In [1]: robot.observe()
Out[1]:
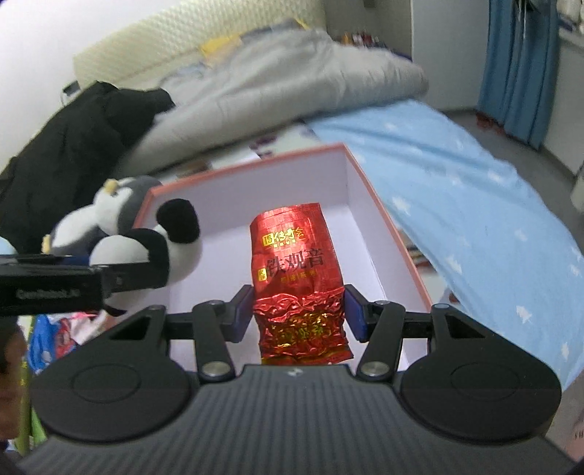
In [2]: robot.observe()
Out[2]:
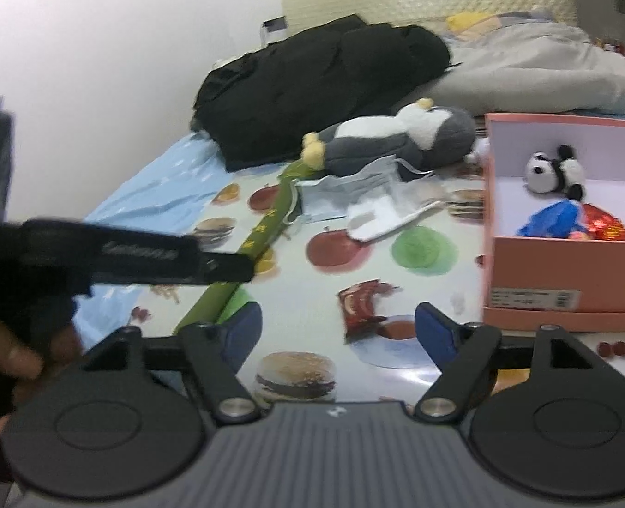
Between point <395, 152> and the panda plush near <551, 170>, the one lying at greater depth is point <395, 152>.
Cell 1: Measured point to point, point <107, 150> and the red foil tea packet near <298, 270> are 23 inches apart.
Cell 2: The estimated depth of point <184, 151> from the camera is 42 inches.
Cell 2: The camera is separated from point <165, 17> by 58 inches.
